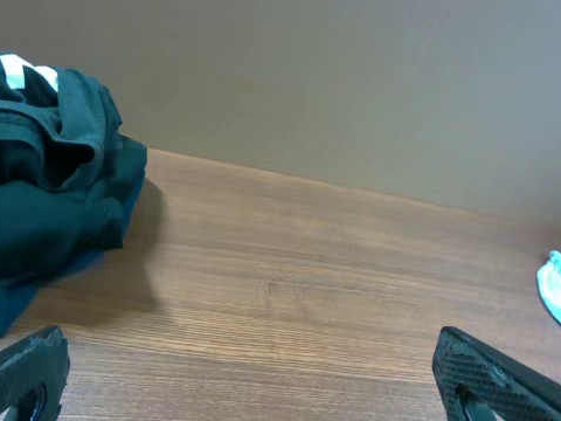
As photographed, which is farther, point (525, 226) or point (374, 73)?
point (525, 226)

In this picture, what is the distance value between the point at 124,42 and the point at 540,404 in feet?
1.914

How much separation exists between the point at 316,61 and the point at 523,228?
1.607 ft

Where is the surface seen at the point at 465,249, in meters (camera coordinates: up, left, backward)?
(-0.058, -0.273, -0.579)

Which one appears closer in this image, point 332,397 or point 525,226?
point 332,397

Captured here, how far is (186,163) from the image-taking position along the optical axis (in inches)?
22.67

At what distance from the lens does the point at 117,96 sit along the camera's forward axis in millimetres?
550

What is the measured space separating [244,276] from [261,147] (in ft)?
0.935

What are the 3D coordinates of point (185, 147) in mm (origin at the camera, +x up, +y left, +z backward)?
(101, 155, -603)

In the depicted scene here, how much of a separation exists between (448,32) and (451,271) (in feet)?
1.099

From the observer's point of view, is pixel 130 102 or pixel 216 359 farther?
pixel 130 102

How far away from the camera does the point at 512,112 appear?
625 millimetres

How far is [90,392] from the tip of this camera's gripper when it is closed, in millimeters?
209

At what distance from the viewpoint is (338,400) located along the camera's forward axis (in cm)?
29.4

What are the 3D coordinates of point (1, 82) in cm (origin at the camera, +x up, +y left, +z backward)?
(11.0, 24.0, -30.7)

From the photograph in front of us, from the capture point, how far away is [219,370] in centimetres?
28.6

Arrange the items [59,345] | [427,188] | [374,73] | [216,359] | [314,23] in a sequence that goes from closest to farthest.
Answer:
1. [59,345]
2. [216,359]
3. [314,23]
4. [374,73]
5. [427,188]

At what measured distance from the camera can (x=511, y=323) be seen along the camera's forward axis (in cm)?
44.8

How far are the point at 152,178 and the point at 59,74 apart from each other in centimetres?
18.5

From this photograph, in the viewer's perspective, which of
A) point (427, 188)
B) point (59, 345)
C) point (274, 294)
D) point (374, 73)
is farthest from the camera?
point (427, 188)

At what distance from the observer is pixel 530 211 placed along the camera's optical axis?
73.3 centimetres

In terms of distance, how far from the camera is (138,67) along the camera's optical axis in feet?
1.747

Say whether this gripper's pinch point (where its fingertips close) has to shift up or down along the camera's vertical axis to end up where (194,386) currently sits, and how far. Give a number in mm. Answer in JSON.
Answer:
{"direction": "down", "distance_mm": 93}

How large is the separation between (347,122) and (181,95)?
260mm

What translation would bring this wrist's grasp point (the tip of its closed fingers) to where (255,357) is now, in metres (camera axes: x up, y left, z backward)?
(-0.085, 0.013, -0.210)

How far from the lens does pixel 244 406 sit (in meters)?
0.267

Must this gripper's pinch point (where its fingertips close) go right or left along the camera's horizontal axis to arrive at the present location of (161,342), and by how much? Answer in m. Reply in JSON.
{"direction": "left", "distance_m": 0.086}
